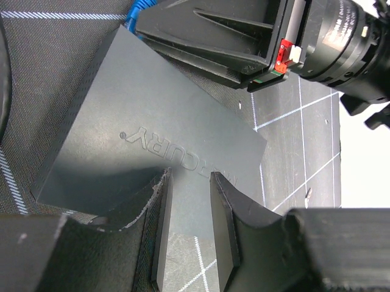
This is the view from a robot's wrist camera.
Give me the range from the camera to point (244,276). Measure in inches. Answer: Depth: 2.6 inches.
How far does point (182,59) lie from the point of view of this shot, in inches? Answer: 6.3 inches or so.
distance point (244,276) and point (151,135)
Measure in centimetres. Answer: Around 9.6 centimetres, point to point.
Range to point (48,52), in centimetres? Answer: Approximately 12.7 centimetres.
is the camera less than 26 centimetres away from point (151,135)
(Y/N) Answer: Y.
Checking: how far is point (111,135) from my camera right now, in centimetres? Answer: I'd estimate 12.6 centimetres.
